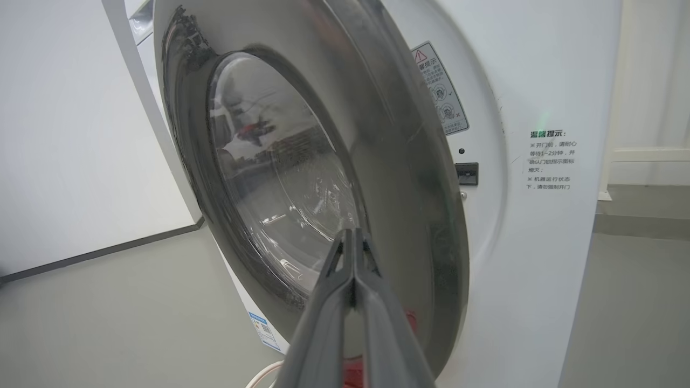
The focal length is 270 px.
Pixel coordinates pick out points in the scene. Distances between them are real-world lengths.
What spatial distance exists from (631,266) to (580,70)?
2.908ft

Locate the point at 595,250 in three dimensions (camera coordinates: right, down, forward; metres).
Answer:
(0.789, 0.109, 0.799)

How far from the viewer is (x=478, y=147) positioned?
0.792 feet

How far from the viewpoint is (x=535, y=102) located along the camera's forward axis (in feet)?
0.632

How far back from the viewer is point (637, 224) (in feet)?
2.643

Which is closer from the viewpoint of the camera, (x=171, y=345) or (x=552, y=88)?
(x=552, y=88)

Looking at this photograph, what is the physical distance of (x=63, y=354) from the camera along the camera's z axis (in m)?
0.878

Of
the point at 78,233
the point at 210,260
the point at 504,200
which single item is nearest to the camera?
the point at 504,200

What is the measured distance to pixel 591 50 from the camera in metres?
0.164

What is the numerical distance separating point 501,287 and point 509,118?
6.58 inches

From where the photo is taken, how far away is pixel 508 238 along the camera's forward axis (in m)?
0.245

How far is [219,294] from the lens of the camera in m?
1.030

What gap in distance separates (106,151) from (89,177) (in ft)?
0.599

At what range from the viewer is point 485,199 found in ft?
0.839

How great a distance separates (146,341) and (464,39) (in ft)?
3.748

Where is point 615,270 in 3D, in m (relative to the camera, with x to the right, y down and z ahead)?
(0.766, 0.155, 0.711)

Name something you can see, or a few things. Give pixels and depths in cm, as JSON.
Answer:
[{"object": "warning label", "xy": [439, 89], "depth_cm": 23.9}, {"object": "white washing machine", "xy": [539, 243], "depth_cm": 23.2}]

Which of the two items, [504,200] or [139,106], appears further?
[139,106]
